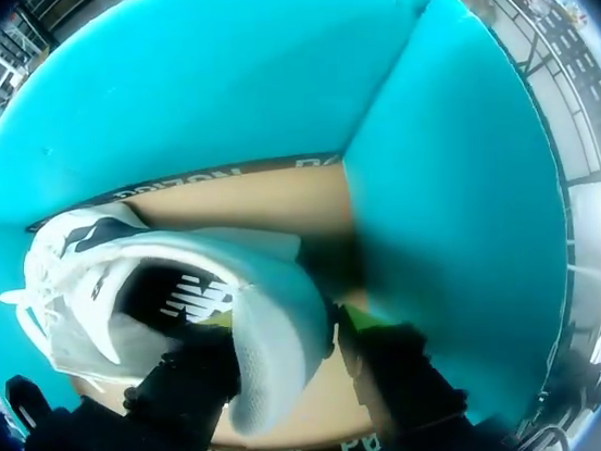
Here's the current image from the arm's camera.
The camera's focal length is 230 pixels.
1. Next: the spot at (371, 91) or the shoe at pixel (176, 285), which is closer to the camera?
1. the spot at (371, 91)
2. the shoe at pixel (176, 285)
1
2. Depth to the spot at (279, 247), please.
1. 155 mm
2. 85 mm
1
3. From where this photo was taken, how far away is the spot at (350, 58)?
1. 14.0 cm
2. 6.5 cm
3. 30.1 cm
2
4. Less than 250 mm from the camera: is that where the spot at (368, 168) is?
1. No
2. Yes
2
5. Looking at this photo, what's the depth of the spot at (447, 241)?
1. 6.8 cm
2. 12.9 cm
1
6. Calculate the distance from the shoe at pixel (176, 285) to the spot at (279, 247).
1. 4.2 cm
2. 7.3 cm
2
